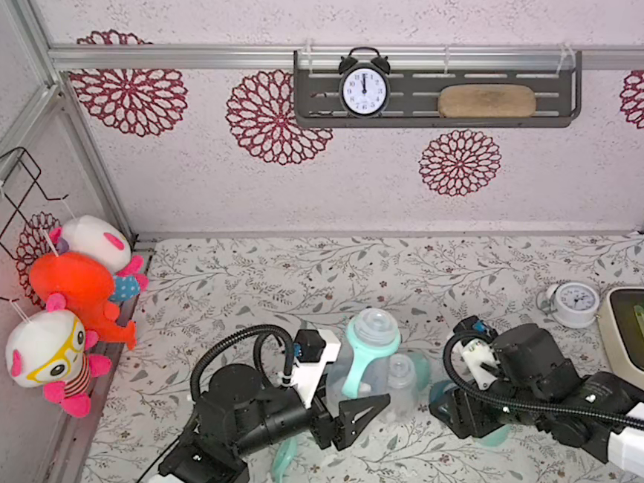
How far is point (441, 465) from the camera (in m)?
0.906
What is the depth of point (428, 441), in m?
0.933
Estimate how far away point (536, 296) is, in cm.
111.9
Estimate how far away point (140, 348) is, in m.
1.058
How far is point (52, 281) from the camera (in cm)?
89.8
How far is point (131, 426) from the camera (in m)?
0.952
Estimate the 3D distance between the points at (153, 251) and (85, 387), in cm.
39.5
